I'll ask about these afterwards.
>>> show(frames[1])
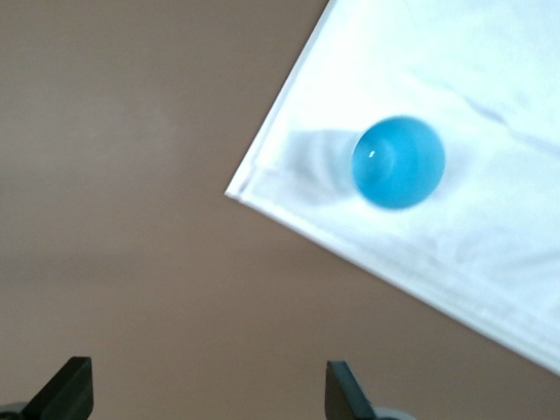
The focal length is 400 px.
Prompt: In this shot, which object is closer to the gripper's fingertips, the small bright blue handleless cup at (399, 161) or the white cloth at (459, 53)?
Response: small bright blue handleless cup

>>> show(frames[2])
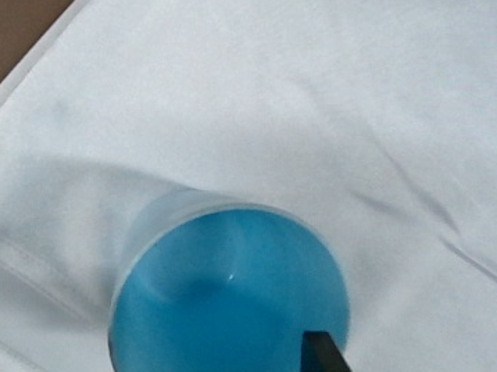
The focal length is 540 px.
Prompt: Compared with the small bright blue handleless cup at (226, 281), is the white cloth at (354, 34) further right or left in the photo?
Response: right

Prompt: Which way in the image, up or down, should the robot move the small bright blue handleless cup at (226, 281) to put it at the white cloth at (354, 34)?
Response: up

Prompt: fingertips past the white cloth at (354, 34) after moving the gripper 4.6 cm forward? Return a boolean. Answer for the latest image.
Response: false

